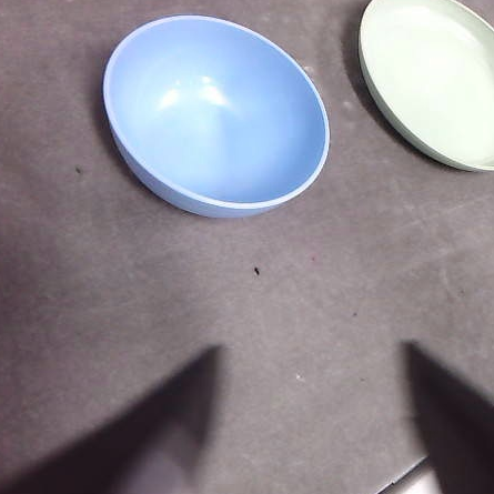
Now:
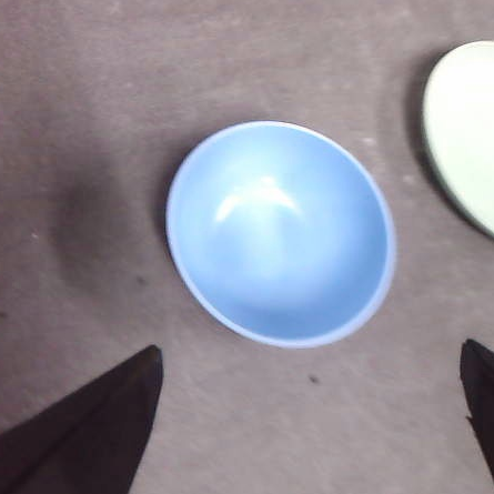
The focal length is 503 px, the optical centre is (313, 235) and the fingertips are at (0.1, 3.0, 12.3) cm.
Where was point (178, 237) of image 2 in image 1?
[115, 109]
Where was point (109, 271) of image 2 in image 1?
[46, 159]
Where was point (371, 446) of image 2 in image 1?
[315, 332]
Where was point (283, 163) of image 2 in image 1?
[222, 63]
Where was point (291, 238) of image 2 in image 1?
[231, 133]
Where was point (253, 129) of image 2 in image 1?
[191, 21]
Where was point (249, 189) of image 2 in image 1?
[188, 86]
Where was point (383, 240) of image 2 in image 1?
[321, 131]
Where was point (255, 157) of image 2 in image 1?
[194, 53]
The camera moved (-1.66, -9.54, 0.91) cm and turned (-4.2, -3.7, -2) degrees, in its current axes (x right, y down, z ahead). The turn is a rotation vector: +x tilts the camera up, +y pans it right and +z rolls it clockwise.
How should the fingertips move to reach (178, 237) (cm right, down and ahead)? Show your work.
Match in image 1: (115, 109)
Lens distortion: small
With the camera's turn undone = (115, 109) rotated by (4.2, 3.7, 2) degrees = (153, 66)
Shift in y = 66 − 237 = -171 px
Pixels from centre = 66 − 235 = -169 px
Depth = (focal length × move down − pixels from centre × move ahead) ÷ shift = (503 × (-9.54) − (-169) × 0.91) ÷ (-171) = (-4798.62 − (-153.79)) ÷ (-171) = -4644.83 ÷ (-171) = 27.2 cm
Right of the camera = (x − centre x) × depth ÷ focal length = (178 − 313) × 27.2 ÷ 503 = -7.3 cm
Down from the camera = (y − centre y) × depth ÷ focal length = (237 − 235) × 27.2 ÷ 503 = 0.1 cm
Offset = (right, down, depth) − fingertips = (-7.3, 0.1, 27.2) − (0.1, 3.0, 12.3) = (-7.4, -2.9, 14.9) cm
Would the fingertips close on that exact spot? no
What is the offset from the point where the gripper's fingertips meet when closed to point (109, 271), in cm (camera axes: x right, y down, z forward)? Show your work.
Match in image 1: (46, 159)
Lens distortion: small
With the camera's turn undone = (46, 159) rotated by (4.2, 3.7, 2) degrees = (86, 115)
Shift in y = 115 − 271 = -156 px
Pixels from centre = 115 − 235 = -120 px
Depth = (focal length × move down − pixels from centre × move ahead) ÷ shift = (503 × (-9.54) − (-120) × 0.91) ÷ (-156) = (-4798.62 − (-109.2)) ÷ (-156) = -4689.42 ÷ (-156) = 30.1 cm
Right of the camera = (x − centre x) × depth ÷ focal length = (109 − 313) × 30.1 ÷ 503 = -12.2 cm
Down from the camera = (y − centre y) × depth ÷ focal length = (271 − 235) × 30.1 ÷ 503 = 2.2 cm
Offset = (right, down, depth) − fingertips = (-12.2, 2.2, 30.1) − (0.1, 3.0, 12.3) = (-12.3, -0.8, 17.8) cm
Would the fingertips close on that exact spot? no
